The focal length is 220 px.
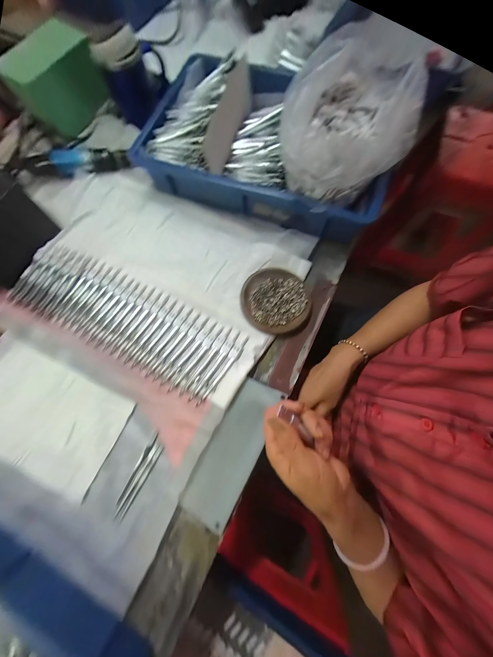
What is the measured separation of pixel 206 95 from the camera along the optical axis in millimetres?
426

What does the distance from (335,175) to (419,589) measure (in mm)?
467

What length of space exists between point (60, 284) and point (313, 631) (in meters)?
0.78

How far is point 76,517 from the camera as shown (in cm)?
30.5

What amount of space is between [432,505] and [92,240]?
0.61 meters

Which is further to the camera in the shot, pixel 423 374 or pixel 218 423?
pixel 218 423

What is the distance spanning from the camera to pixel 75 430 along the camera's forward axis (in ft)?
1.09

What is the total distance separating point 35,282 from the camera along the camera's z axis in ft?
1.29

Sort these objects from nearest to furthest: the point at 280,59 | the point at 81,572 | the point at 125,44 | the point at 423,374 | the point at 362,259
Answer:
the point at 423,374 < the point at 81,572 < the point at 125,44 < the point at 280,59 < the point at 362,259

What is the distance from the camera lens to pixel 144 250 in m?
0.41

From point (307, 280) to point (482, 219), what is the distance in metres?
0.81

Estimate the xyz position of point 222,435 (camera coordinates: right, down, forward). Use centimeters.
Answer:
(-3.3, 15.2, 31.3)

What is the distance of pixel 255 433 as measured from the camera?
0.32m

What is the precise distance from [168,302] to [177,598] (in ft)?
1.34

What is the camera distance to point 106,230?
437 millimetres

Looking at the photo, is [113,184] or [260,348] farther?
[113,184]

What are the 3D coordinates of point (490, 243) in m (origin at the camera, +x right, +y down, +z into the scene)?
(0.891, -0.311, 0.806)

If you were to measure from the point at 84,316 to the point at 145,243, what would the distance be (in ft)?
0.56

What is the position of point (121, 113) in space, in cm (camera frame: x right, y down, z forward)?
(-27.3, -47.1, 48.4)

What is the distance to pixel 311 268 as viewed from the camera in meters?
0.39

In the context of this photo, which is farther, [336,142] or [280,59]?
[280,59]

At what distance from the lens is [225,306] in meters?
0.37

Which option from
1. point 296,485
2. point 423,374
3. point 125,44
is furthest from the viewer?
point 125,44
